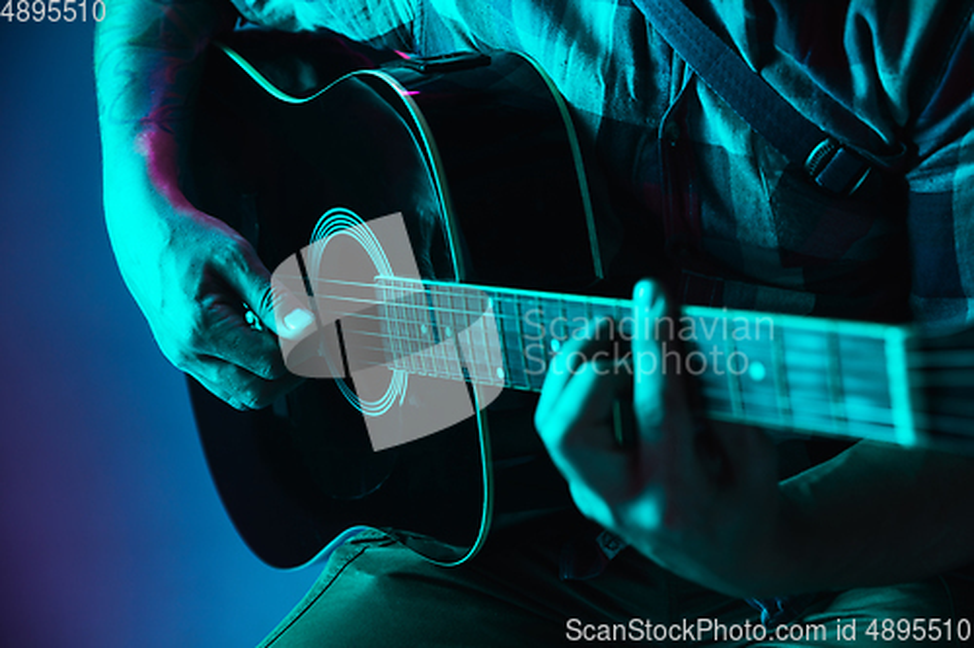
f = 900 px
Can I get the width of the strap buckle at x=836, y=168?
A) 3.5 centimetres
B) 1.7 centimetres
A
camera to the strap buckle at x=836, y=168 distance pls
A) 17.0 centimetres
B) 9.6 centimetres
C) 30.0 centimetres
D) 52.9 centimetres
D
